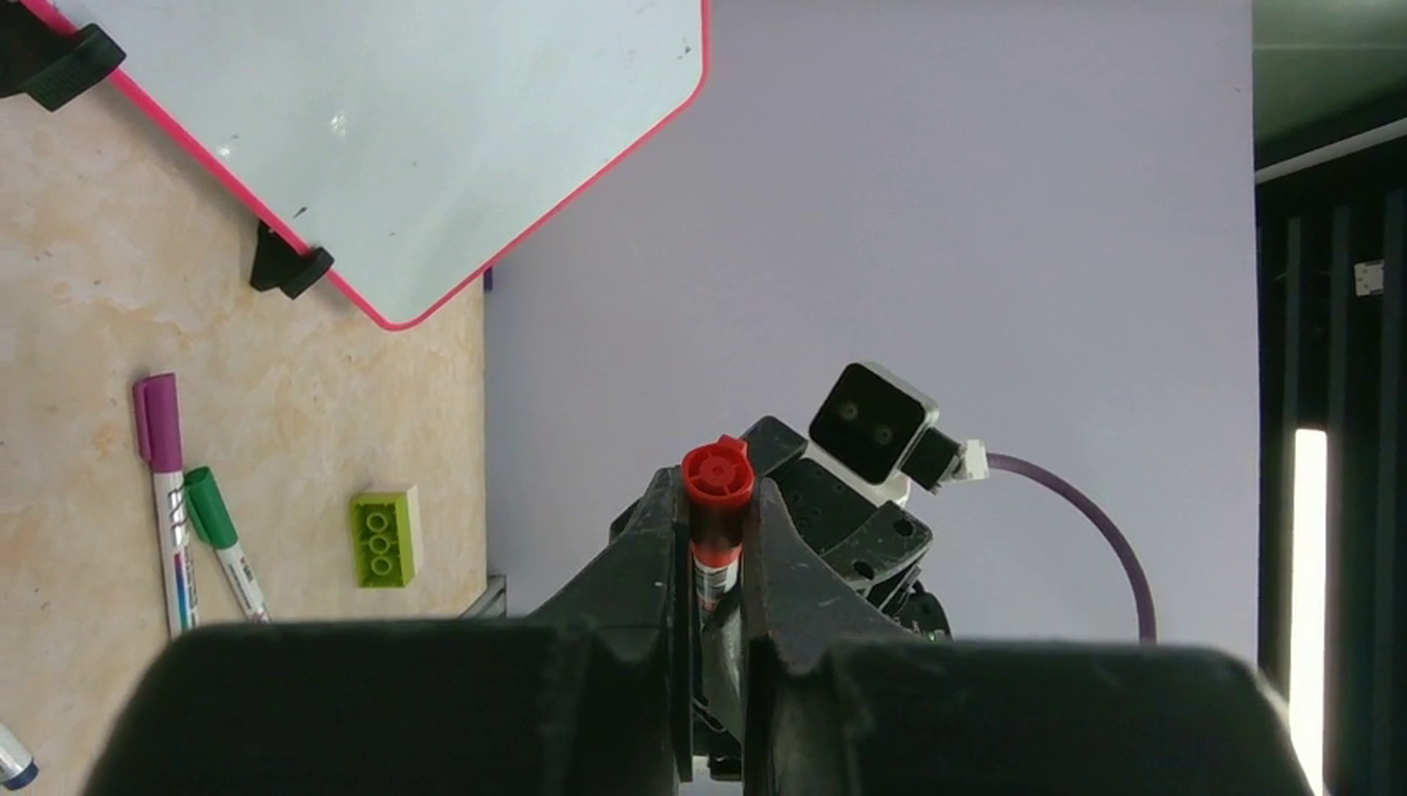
- If you numbered the green brick @ (x=384, y=513) and the red-ended marker @ (x=715, y=465) from left to right, which would get number 1: the red-ended marker @ (x=715, y=465) or the green brick @ (x=384, y=513)?
- The green brick
- Printing this photo line by line beginning at the top, would the purple marker @ (x=153, y=390) start printing later than the green brick @ (x=384, y=513)?
- No
- Reading the objects left to right like words in a sentence, does the purple marker @ (x=153, y=390) come after or before the red-ended marker @ (x=715, y=465)?
- Before
